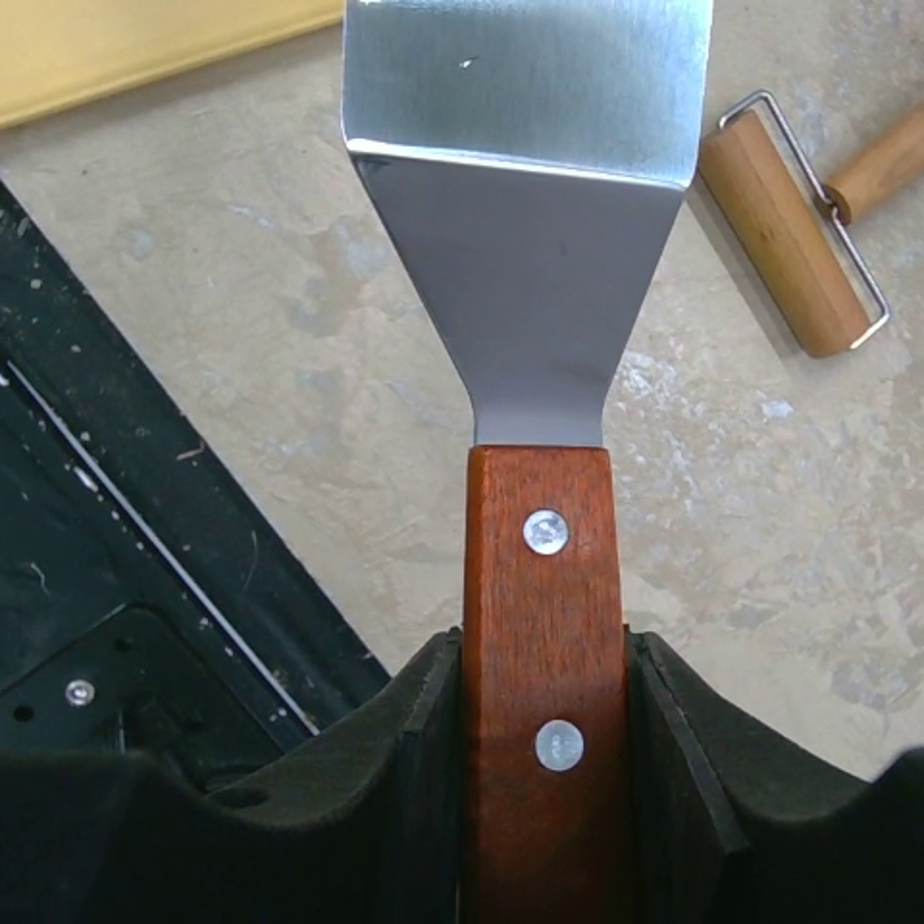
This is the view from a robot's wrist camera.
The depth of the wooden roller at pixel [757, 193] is 333 millimetres.
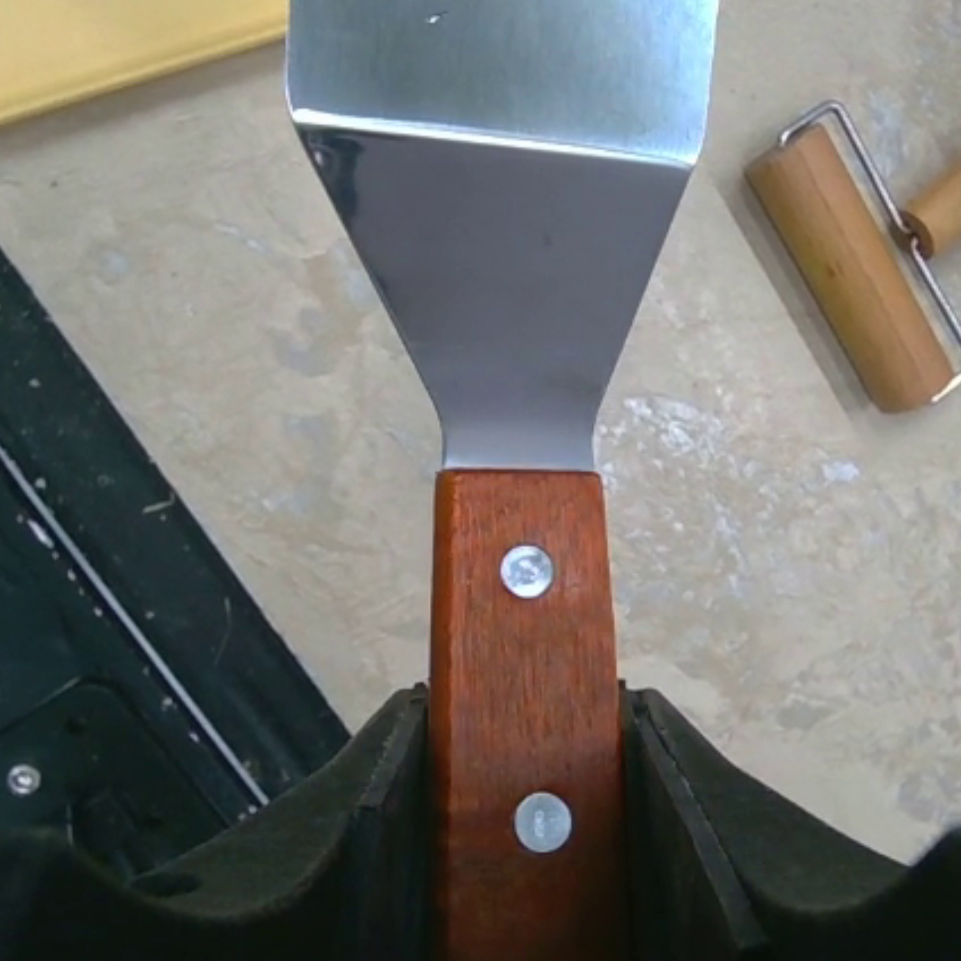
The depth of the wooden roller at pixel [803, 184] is 332 millimetres.
